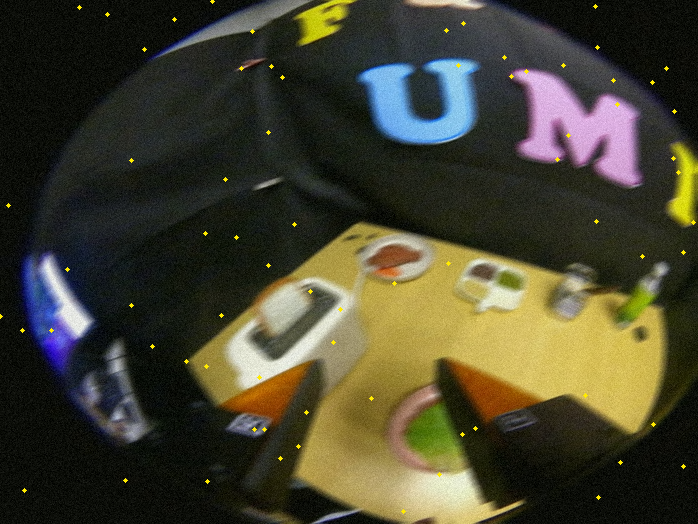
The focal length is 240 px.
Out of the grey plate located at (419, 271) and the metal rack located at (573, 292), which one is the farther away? It would be the grey plate.
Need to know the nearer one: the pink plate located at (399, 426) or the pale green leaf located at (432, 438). Looks like the pale green leaf.
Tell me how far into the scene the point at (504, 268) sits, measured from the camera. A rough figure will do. The point at (504, 268) sits about 516 mm away.
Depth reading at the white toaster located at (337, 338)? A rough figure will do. About 338 mm from the camera.
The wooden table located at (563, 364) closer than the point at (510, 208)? yes
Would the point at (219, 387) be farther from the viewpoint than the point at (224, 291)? no
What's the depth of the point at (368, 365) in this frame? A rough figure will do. Somewhere near 410 mm.
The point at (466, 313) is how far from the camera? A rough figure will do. Its depth is about 455 mm.
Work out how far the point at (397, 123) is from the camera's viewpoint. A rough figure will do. Estimated at 541 mm.
